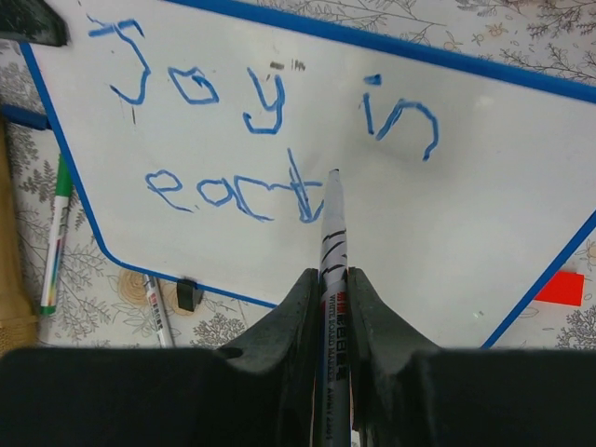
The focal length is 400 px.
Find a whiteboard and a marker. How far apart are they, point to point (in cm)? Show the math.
Whiteboard: at (211, 104), depth ≈ 19.7 cm
Marker: at (47, 297), depth ≈ 33.2 cm
Difference in the image plane ≈ 21.4 cm
Depth difference = 33.2 − 19.7 = 13.5 cm
Straight-line distance = √(difference in the image plane² + depth difference²) = √(21.4² + 13.5²) = 25.3 cm
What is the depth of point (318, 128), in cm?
19.4
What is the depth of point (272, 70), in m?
0.178
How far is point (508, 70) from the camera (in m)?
0.158
